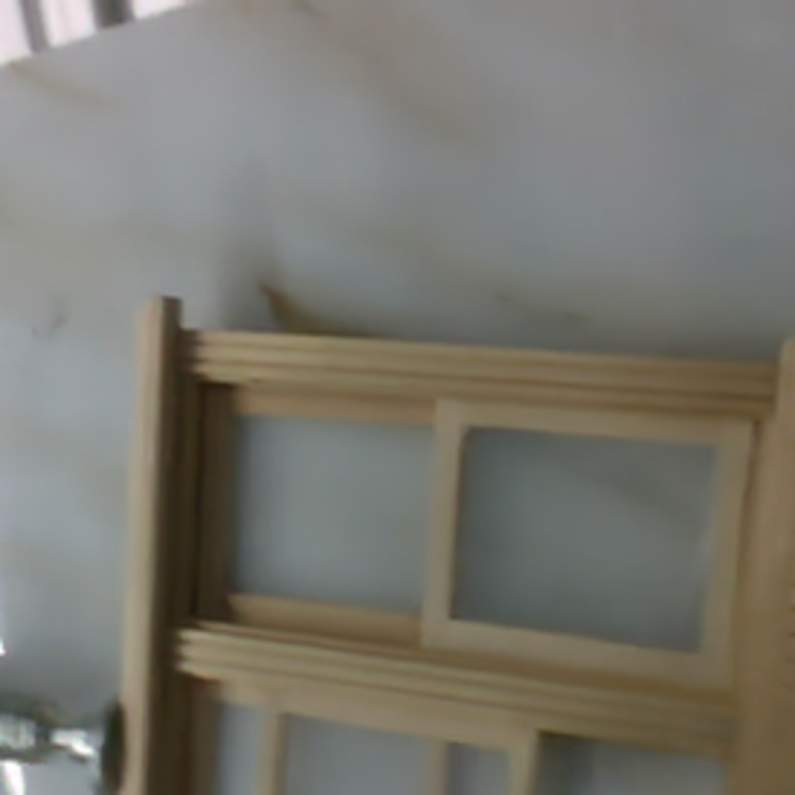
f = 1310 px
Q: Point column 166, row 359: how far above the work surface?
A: 2.2 cm
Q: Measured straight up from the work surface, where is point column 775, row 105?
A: 0.0 cm
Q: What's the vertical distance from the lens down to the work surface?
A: 26.5 cm
